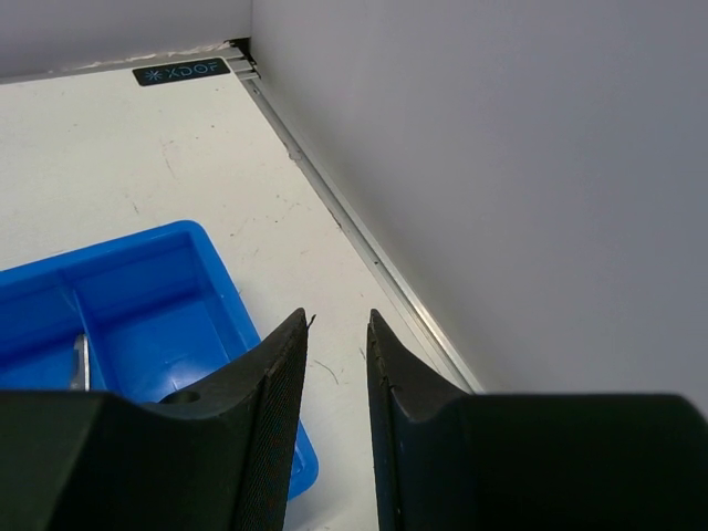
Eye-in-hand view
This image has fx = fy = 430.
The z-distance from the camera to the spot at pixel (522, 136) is 30 cm.
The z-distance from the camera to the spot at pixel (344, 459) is 32 cm.
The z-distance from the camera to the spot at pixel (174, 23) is 53 cm.
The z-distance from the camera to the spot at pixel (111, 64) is 51 cm.
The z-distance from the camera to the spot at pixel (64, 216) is 38 cm.
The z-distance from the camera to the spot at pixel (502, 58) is 29 cm.
